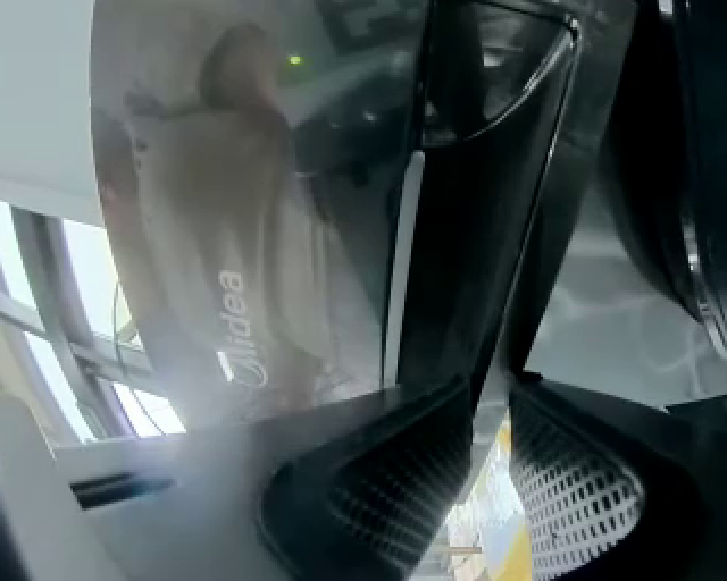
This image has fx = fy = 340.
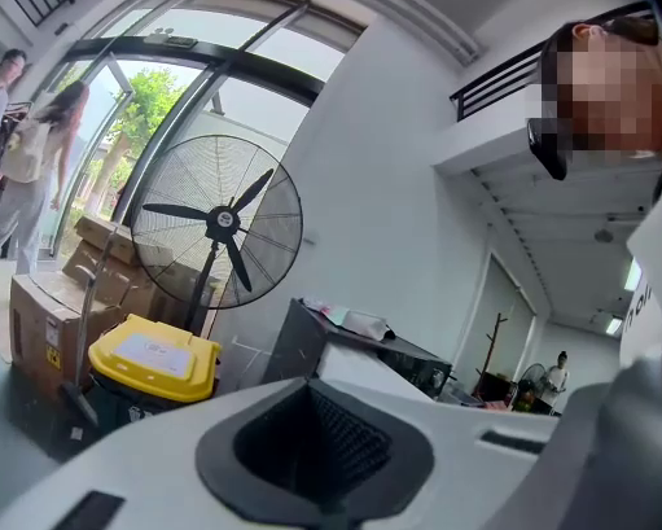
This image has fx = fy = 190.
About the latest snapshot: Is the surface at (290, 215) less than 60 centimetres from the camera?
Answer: No
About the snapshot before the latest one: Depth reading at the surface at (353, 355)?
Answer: The surface at (353, 355) sits about 13.5 centimetres away.
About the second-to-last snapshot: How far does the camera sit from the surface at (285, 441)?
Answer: Around 8.0 centimetres.
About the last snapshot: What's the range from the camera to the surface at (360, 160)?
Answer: About 137.1 centimetres from the camera.
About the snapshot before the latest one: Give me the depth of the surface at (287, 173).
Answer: The depth is 11.2 centimetres.
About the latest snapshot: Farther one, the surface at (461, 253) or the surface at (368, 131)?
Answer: Farther: the surface at (461, 253)
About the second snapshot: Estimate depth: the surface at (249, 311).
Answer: About 109.1 centimetres from the camera.
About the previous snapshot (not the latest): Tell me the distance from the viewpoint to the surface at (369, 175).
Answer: It's about 10.3 centimetres away.
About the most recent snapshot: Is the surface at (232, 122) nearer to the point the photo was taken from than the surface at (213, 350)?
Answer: No
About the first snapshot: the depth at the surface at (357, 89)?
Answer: Roughly 9.2 centimetres from the viewpoint.
